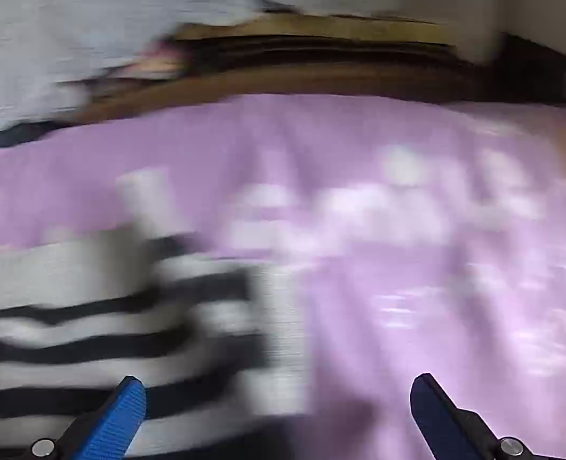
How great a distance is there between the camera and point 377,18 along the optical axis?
444mm

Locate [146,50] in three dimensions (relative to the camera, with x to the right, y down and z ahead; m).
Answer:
(-0.195, -0.274, 0.406)

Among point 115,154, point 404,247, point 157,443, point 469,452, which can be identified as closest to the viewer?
point 469,452

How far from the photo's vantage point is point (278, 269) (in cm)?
14.3

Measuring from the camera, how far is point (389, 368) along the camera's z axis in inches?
5.11

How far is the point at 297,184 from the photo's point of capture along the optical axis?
0.22 meters

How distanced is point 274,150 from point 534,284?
8.01 inches

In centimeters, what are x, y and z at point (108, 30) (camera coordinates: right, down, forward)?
(-24.9, -30.9, 36.9)

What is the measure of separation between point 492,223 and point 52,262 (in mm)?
289

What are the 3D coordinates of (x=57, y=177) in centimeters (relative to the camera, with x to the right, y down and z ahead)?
(-20.6, -5.7, 25.1)

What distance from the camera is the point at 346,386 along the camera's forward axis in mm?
123

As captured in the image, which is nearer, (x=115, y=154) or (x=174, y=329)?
(x=174, y=329)

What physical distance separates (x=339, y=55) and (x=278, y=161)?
354mm

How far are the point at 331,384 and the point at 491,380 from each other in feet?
0.26

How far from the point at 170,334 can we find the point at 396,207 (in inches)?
6.09

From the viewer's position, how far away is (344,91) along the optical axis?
19.72 inches

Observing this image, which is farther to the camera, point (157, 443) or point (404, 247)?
point (404, 247)

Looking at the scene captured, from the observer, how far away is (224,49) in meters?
0.45

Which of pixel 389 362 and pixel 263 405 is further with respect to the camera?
pixel 389 362

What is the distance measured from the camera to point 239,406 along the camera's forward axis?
0.324ft

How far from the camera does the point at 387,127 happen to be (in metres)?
0.26

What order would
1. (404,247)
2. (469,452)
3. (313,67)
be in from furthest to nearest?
1. (313,67)
2. (404,247)
3. (469,452)

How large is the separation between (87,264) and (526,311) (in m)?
0.26
